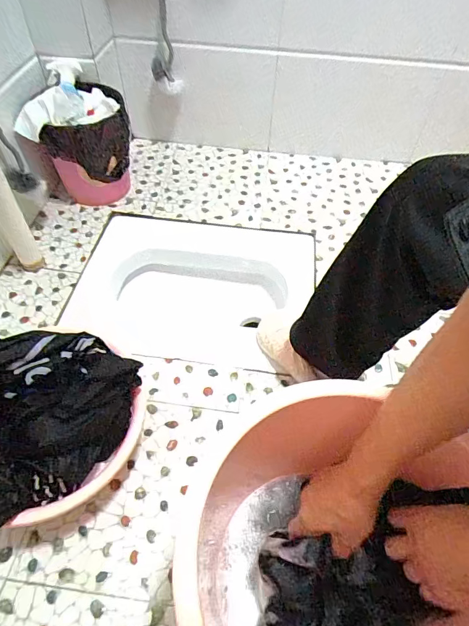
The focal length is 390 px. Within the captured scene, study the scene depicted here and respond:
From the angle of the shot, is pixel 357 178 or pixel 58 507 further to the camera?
pixel 357 178

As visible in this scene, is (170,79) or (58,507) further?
(170,79)

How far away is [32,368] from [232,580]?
0.397 metres

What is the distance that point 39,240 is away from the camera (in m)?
1.013

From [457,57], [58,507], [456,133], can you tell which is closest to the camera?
[58,507]

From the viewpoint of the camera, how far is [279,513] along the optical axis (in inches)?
22.12

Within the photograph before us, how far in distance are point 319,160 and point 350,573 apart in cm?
114.7

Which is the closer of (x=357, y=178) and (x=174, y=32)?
(x=174, y=32)

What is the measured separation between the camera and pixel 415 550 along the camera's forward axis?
1.198 ft

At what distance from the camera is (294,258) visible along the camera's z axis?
1.047m

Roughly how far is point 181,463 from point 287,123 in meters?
1.182

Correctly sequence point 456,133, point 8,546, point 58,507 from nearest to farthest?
point 58,507 < point 8,546 < point 456,133

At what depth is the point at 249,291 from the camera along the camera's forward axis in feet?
3.530

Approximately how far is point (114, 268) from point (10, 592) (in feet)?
2.281

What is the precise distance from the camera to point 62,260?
0.982 metres

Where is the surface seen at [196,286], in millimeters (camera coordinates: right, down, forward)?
(-108, -76, 1112)

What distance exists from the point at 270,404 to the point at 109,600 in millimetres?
393

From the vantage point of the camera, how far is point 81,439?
1.912ft

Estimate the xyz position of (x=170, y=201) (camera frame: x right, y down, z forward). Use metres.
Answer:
(-0.187, -0.323, 1.135)

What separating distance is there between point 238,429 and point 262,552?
0.279m

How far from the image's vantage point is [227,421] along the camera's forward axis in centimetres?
73.7

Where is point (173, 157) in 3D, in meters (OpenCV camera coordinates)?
(-0.196, -0.495, 1.247)

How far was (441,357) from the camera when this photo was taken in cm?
31.1
